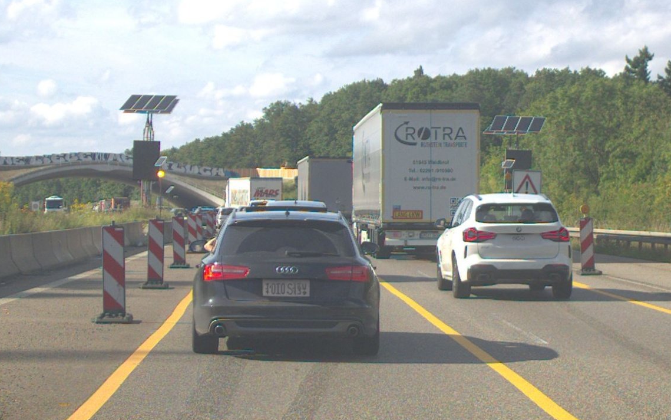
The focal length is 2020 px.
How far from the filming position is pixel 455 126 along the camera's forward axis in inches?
2035

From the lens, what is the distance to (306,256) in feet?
62.4

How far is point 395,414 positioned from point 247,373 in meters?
3.68

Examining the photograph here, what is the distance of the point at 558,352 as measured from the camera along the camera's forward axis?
68.1ft

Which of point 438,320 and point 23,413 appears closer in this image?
point 23,413

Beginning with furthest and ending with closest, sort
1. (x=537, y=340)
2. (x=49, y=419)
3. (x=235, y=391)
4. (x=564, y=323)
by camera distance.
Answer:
(x=564, y=323) > (x=537, y=340) > (x=235, y=391) > (x=49, y=419)

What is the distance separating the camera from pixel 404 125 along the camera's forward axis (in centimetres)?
5134

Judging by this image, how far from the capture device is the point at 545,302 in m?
30.6

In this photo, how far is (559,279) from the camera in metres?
31.3

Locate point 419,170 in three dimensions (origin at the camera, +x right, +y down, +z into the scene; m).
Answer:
(2.14, -0.99, 51.66)

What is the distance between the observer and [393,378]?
691 inches

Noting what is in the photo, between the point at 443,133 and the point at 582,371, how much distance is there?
33.5 metres

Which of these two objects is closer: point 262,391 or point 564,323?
point 262,391

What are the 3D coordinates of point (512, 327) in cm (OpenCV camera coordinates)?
(219, 143, 2488)

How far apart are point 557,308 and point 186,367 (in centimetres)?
1118

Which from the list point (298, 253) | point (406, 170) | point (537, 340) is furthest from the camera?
point (406, 170)

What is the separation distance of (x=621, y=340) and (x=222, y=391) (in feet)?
24.5

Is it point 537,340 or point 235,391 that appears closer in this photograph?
point 235,391

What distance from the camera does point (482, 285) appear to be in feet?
104

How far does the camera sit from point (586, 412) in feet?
49.1

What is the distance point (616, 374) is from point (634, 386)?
53.9 inches

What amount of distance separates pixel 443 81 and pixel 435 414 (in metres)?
37.5

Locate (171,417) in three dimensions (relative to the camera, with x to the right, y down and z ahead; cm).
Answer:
(-115, 145, 1416)
